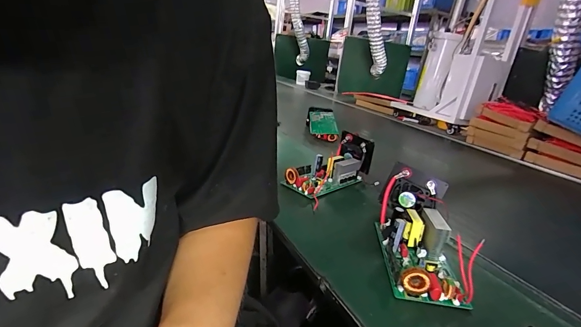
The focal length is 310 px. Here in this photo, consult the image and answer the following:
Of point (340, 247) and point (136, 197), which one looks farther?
point (340, 247)

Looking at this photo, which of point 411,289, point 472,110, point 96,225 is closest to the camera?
point 96,225

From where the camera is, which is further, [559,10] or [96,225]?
[559,10]

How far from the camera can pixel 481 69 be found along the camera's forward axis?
1.437m

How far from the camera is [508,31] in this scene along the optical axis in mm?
1576

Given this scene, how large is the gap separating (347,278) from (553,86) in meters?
1.794

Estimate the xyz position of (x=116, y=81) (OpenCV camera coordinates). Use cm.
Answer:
(-8.8, -4.2, 15.8)

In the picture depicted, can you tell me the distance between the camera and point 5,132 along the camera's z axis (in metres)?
0.138

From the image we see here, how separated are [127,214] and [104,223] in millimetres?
12

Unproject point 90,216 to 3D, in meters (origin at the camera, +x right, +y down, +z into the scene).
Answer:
(-0.107, 0.028, 0.167)

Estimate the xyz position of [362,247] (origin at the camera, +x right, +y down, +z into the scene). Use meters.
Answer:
(0.114, 0.134, 0.498)

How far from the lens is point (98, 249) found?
0.573 feet

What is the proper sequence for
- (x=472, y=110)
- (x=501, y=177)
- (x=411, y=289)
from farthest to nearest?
(x=472, y=110)
(x=501, y=177)
(x=411, y=289)

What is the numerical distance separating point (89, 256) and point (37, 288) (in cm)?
2.7

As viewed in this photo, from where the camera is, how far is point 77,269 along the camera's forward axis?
0.173m

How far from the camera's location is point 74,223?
163mm

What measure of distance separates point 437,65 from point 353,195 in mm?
1340

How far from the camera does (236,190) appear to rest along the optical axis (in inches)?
11.50

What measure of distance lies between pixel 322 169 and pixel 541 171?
0.866m

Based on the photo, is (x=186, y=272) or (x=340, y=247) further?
(x=340, y=247)

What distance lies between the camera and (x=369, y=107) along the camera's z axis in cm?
200.6

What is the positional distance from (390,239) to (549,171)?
0.938 m

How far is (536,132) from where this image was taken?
112.0 cm
